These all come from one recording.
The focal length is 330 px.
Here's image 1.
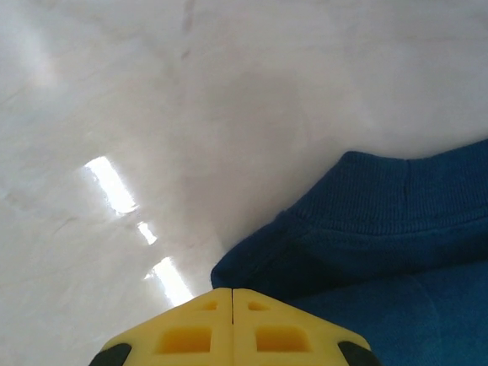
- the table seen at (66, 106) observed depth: 10.4 cm
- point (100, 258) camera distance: 11.4 cm
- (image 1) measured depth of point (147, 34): 9.9 cm
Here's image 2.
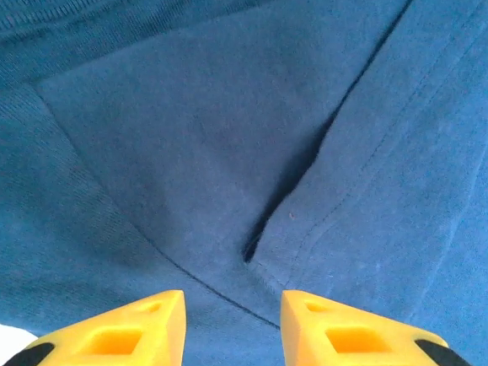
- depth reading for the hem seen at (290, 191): 12.5 cm
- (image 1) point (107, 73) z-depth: 10.1 cm
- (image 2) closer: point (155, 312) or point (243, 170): point (155, 312)
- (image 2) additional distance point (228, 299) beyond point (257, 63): 3.2 cm
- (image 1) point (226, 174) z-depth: 10.7 cm
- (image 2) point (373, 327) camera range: 7.1 cm
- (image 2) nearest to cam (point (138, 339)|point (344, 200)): point (138, 339)
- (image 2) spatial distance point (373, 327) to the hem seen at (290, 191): 6.2 cm
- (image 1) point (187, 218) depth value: 11.1 cm
